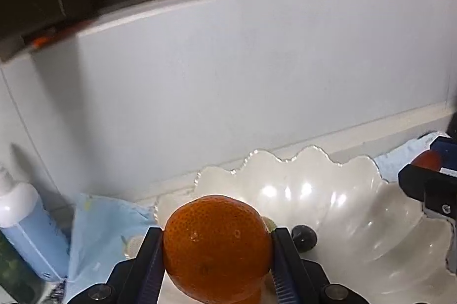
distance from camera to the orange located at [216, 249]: 0.102 metres
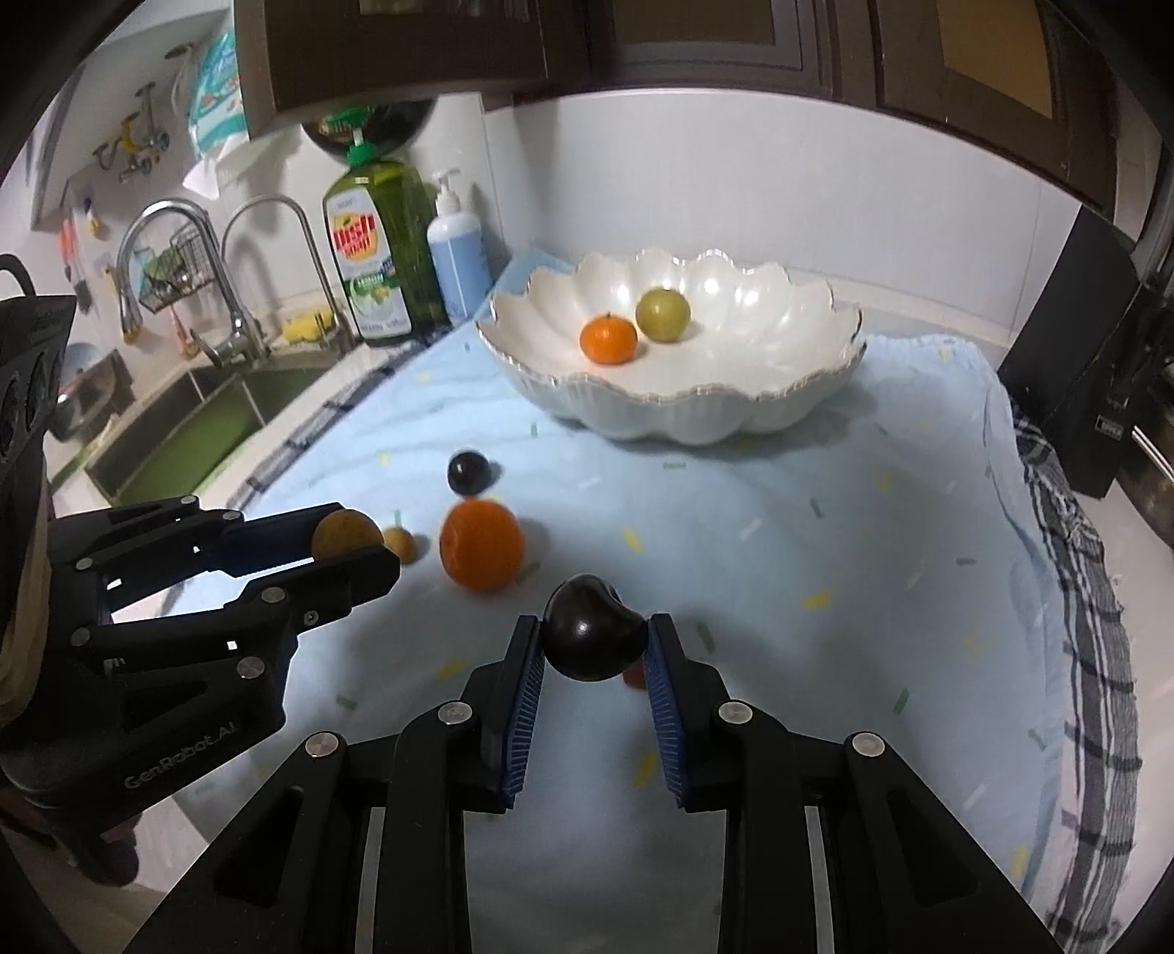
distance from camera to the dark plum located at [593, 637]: 0.109 metres
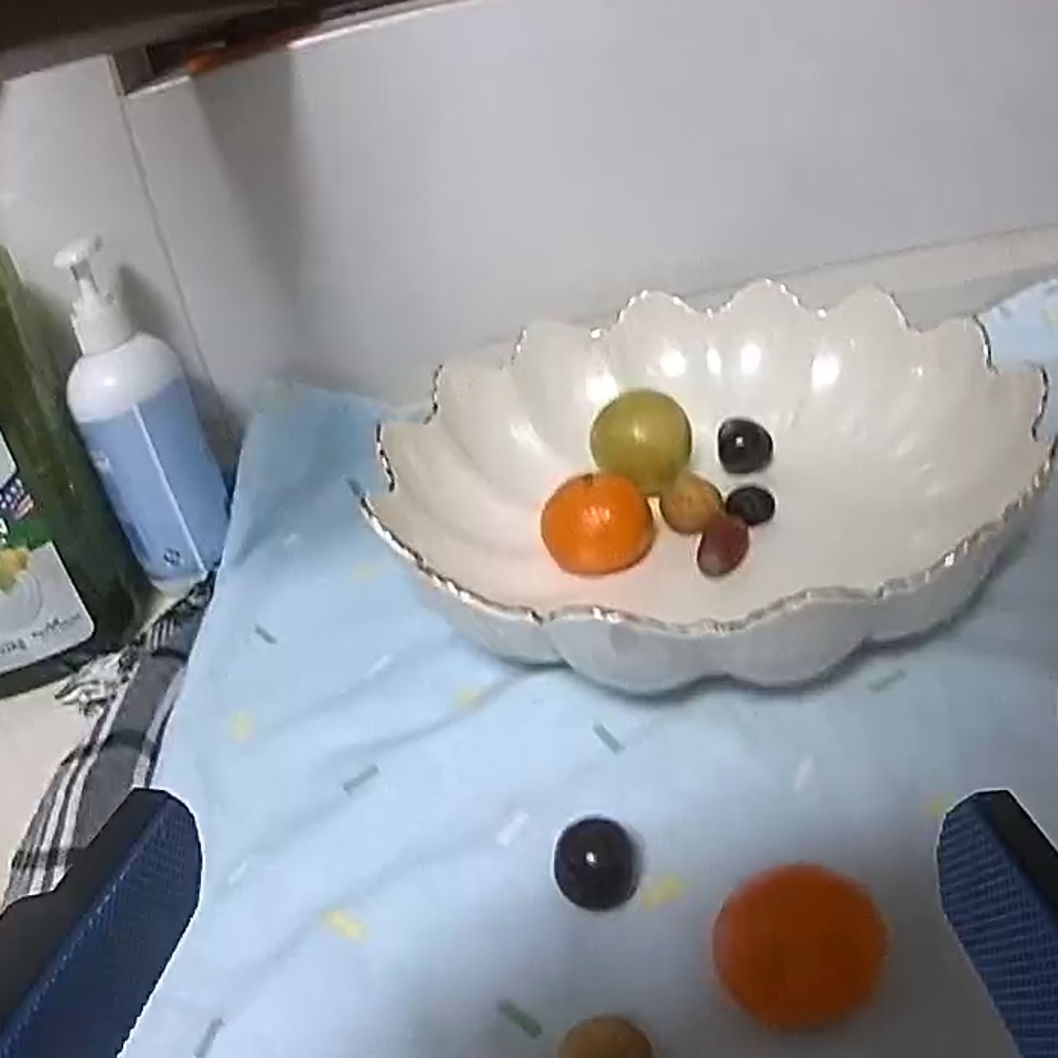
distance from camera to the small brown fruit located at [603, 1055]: 0.208 metres
